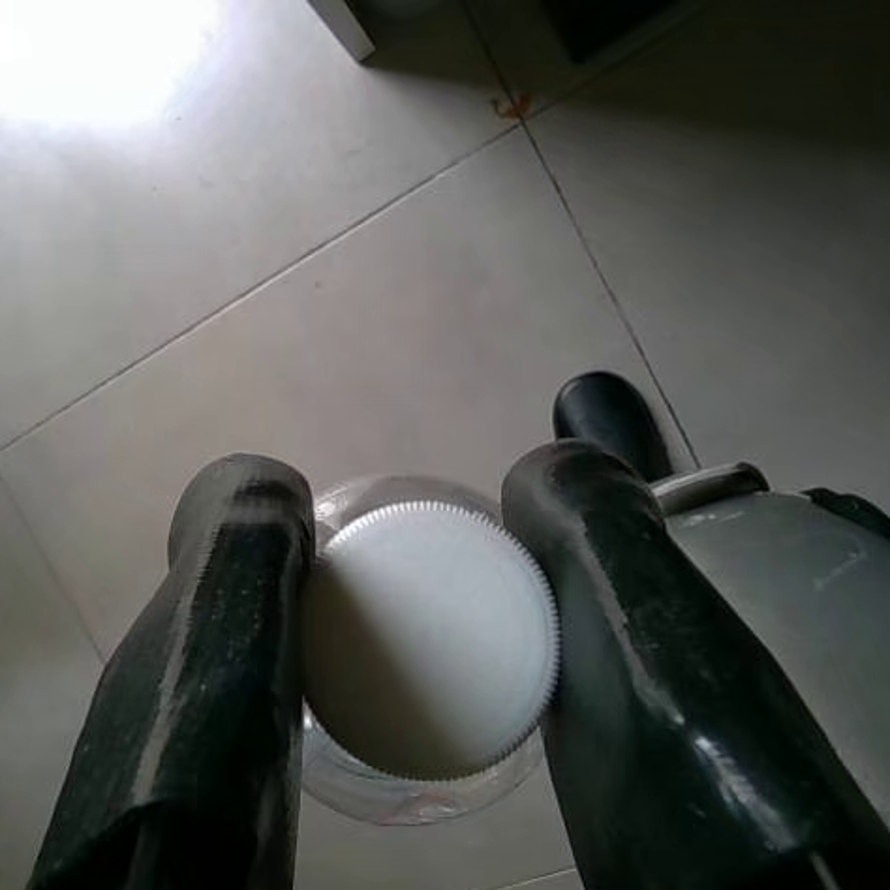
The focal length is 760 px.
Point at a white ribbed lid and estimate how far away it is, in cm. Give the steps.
Position in the image: (429, 614)
Endpoints: (429, 502), (429, 778)
Size in pixels = 778 - 502 = 276 px
True size: about 2.7 cm
Depth = focal length * true size / size in pixels = 760 * 2.7 / 276 = 7.4 cm
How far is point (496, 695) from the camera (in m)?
0.074
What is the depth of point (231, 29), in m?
0.619
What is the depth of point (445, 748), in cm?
7.4
